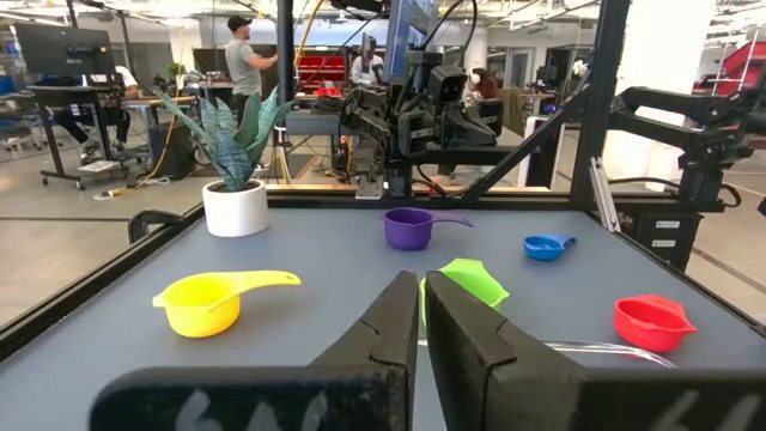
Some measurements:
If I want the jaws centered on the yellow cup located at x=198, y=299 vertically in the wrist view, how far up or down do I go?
Should be 15.8 centimetres down.
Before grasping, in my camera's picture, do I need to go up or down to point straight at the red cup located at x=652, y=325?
Move down in the image.
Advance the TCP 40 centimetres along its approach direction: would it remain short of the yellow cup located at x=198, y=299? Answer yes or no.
No
